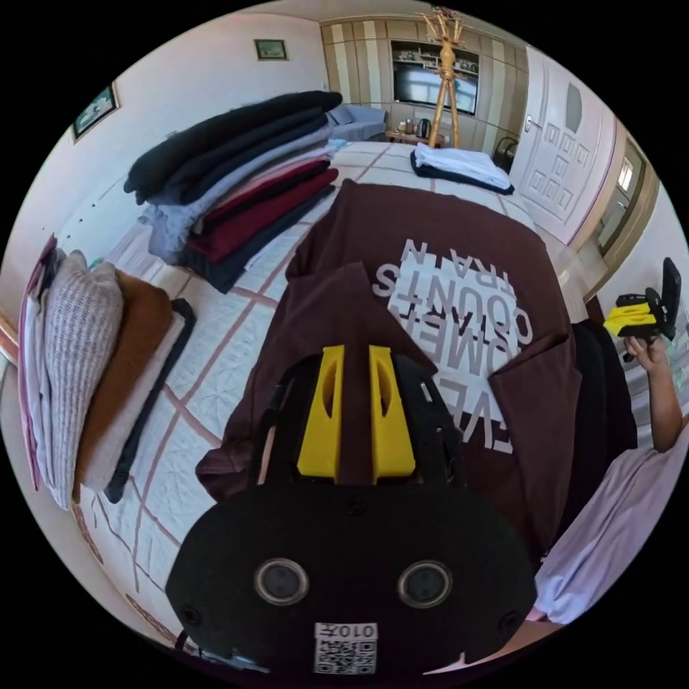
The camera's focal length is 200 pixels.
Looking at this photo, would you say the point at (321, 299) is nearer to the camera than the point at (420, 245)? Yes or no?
Yes
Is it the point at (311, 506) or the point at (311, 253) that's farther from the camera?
The point at (311, 253)
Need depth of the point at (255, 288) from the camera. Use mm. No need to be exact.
Approx. 268 millimeters
